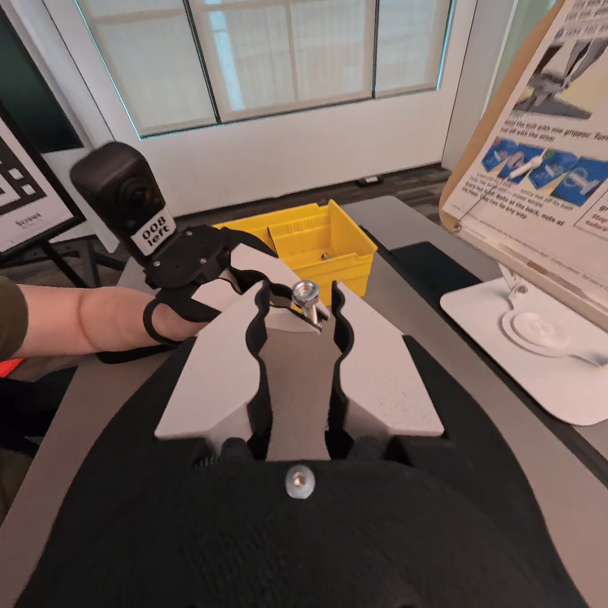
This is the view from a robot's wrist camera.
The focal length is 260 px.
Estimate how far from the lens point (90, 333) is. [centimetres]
~36.0 centimetres
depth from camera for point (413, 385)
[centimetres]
~7.4 centimetres
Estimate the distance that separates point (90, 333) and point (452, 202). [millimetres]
~532 millimetres
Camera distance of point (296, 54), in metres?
~2.215 metres
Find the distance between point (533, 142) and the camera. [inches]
~10.3 inches
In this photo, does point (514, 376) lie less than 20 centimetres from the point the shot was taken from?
No
